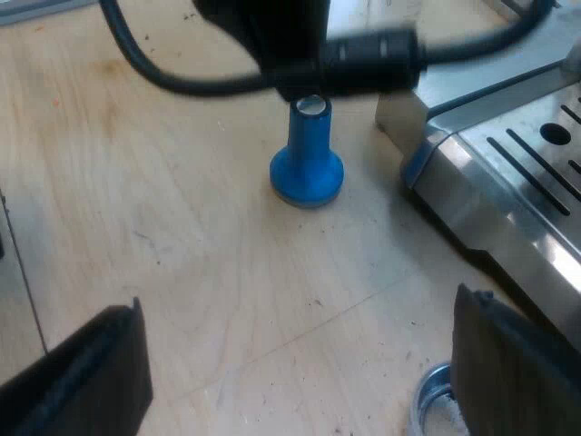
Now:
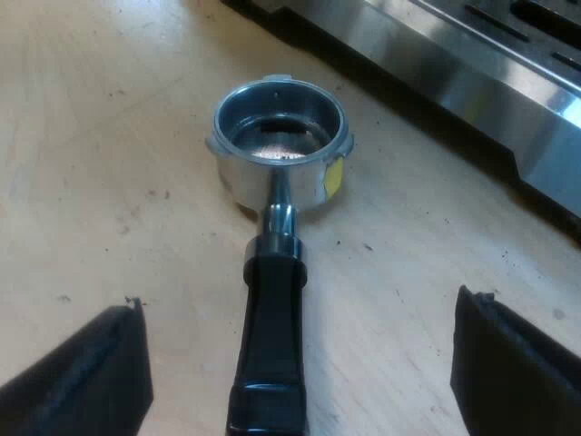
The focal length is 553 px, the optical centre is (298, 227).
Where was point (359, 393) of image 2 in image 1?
out of view
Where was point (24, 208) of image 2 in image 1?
[229, 423]
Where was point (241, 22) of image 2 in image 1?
[433, 235]
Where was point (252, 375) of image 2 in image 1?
out of view
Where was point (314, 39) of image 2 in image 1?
[504, 271]
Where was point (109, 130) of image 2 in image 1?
[305, 345]
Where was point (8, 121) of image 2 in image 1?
[222, 318]
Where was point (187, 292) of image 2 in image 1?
out of view
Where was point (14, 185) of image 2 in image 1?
[223, 394]
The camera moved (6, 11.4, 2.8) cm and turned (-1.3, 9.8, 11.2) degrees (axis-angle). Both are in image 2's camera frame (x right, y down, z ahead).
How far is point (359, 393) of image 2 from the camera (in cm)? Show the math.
In image 1: out of view, so can't triangulate
Depth by eye ≈ 21.1 cm
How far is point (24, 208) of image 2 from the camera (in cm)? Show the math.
In image 1: (229, 423)
Lens distortion: small
Without the rotation = (229, 423) rotated by (1.3, -9.8, -11.2) degrees = (171, 434)
Disparity in y = 434 - 208 = 226 px
Pixels from centre = 434 - 227 = 207 px
Depth = (focal length × move down - pixels from centre × move ahead) / disparity = (553 × 11.4 - 207 × 2.8) / 226 = (6304.2 - 579.6) / 226 = 5724.6 / 226 = 25.3 cm
